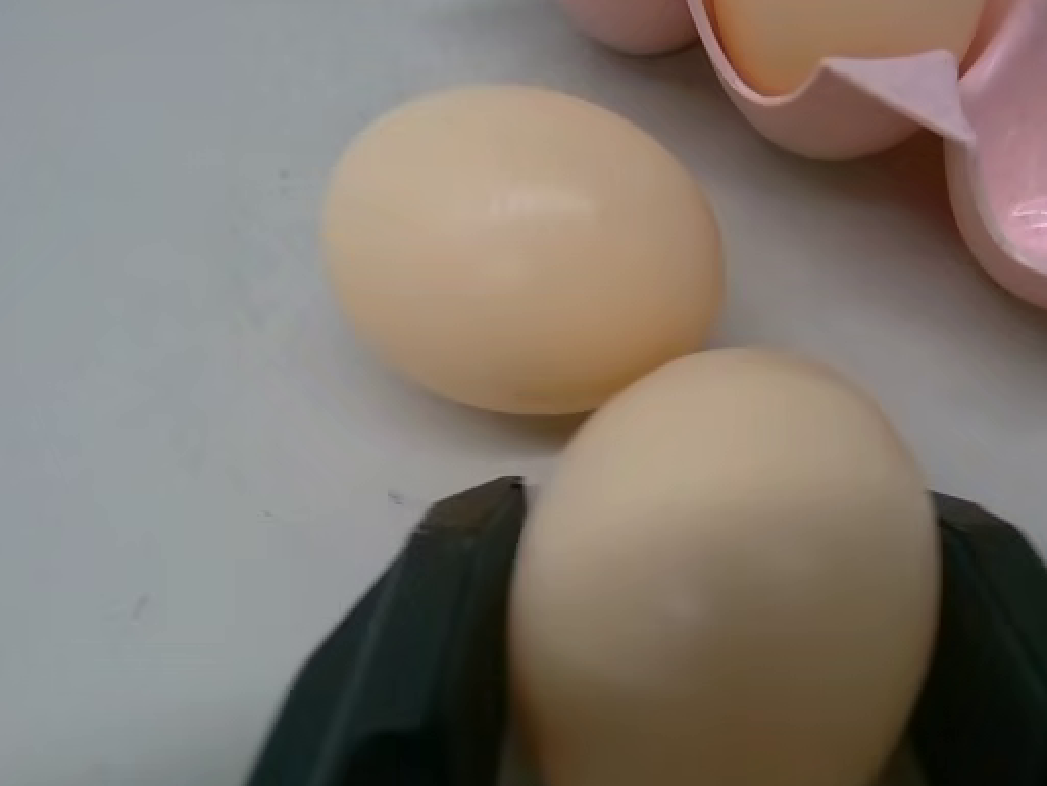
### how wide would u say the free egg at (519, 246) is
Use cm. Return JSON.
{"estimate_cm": 4.7}

